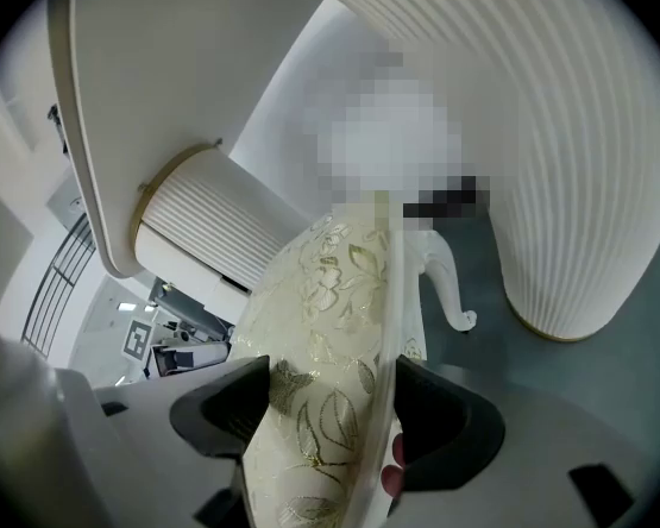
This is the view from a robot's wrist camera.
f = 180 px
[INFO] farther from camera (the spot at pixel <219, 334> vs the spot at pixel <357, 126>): the spot at pixel <219, 334>
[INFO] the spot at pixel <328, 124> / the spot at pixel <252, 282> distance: 55 centimetres
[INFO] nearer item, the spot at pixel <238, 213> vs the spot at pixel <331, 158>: the spot at pixel <238, 213>
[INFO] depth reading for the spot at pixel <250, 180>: 44 centimetres
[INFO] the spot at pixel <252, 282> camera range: 40 centimetres
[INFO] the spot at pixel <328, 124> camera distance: 51 centimetres
